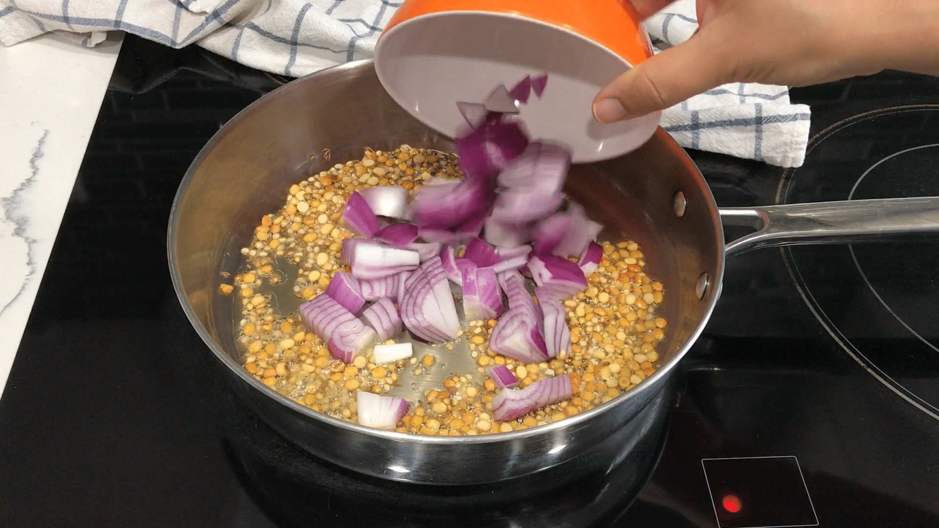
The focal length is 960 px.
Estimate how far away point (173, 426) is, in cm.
37.4
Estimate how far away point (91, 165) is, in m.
0.452
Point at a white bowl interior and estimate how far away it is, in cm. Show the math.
Position in the image: (507, 59)
Opposite edges: (377, 45), (659, 119)
Size in pixels = sqrt((659 - 377)**2 + (119 - 45)**2) = 292 px
Actual size ~ 12.6 cm
Distance = focal length * actual size / size in pixels = 960 * 12.6 / 292 = 41.4 cm
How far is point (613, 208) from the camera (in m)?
0.478
